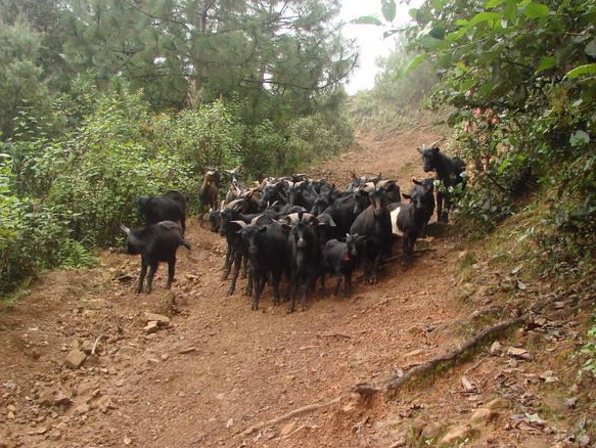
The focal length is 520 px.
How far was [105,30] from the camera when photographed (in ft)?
52.8

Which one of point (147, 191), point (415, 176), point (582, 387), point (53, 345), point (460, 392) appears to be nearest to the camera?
point (582, 387)

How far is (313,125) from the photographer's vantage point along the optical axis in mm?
17869

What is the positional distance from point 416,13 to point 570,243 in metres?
3.19

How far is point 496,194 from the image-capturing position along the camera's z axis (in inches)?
302

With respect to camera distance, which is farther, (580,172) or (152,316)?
(152,316)

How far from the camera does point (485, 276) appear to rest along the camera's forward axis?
5.79 m

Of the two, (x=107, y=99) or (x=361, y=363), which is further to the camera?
(x=107, y=99)

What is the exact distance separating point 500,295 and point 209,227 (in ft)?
28.8

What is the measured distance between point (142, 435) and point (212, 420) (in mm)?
668

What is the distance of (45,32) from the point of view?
1725cm

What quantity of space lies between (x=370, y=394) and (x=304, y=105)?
14833 millimetres

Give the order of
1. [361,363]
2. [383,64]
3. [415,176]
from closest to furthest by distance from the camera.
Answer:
[361,363] → [415,176] → [383,64]

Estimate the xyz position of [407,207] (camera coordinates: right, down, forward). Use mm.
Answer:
(1774, -273, 8400)

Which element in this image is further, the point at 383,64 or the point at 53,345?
the point at 383,64

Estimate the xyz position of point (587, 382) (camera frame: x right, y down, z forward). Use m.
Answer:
(1.79, 0.98, 3.14)

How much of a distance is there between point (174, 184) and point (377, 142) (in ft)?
42.8

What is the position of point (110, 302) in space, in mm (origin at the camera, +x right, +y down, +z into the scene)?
(-2813, 1180, 8100)

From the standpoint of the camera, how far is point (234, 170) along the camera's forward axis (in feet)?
45.1

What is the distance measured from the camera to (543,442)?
112 inches

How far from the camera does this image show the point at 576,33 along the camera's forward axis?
2.80m

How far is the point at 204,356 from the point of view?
6.46 meters

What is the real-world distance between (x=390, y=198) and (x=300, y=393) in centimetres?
587
